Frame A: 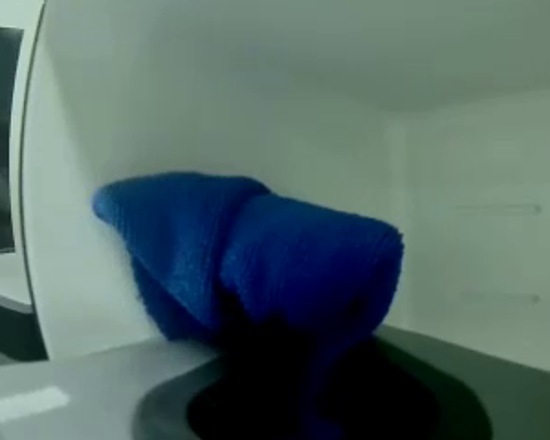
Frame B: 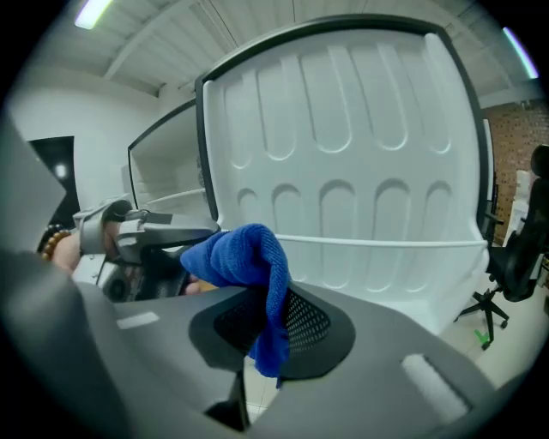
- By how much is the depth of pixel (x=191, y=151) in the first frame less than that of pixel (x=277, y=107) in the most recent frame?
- 0.032 metres
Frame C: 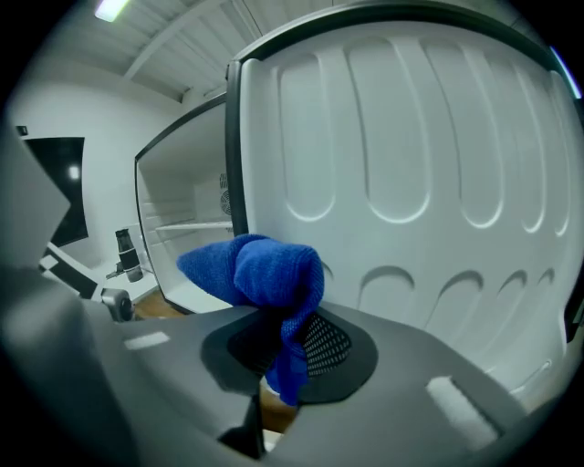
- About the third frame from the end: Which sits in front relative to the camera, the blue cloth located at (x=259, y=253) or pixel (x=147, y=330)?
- the blue cloth located at (x=259, y=253)
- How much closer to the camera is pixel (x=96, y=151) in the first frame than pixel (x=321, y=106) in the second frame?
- 0.034 metres
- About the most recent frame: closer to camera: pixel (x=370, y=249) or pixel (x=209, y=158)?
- pixel (x=370, y=249)
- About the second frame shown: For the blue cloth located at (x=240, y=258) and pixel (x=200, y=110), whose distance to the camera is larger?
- pixel (x=200, y=110)
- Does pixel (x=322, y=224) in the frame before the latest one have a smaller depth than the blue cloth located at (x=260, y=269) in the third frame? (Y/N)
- N
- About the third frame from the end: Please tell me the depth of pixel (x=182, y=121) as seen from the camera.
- 0.093 metres
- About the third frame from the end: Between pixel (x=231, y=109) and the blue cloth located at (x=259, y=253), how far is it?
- 0.058 metres
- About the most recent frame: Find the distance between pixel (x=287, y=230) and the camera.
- 0.113 metres
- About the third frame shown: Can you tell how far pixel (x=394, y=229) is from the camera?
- 0.077 metres
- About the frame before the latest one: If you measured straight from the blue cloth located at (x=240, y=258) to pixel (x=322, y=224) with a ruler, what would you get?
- 0.107 metres
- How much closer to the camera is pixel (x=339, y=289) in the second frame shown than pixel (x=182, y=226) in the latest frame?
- 0.107 metres
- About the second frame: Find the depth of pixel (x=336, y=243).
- 0.149 metres
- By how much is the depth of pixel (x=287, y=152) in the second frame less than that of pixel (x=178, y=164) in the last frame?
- 0.182 metres
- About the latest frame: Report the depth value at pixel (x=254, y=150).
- 0.093 metres
